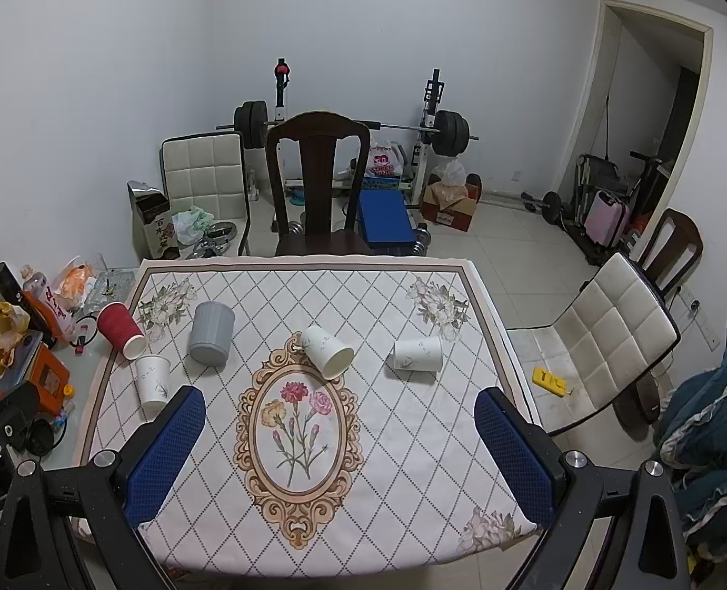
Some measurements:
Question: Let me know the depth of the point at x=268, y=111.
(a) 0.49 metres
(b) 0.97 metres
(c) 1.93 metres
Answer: c

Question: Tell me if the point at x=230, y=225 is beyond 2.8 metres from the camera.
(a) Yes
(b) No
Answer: b

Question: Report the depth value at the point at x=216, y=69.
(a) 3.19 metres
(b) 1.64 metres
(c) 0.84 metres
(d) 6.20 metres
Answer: b

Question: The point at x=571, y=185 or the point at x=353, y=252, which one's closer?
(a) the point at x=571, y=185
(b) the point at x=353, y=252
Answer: b

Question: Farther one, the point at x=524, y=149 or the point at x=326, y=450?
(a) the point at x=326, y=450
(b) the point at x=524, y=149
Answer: b

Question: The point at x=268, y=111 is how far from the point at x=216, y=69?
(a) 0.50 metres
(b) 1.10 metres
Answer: a

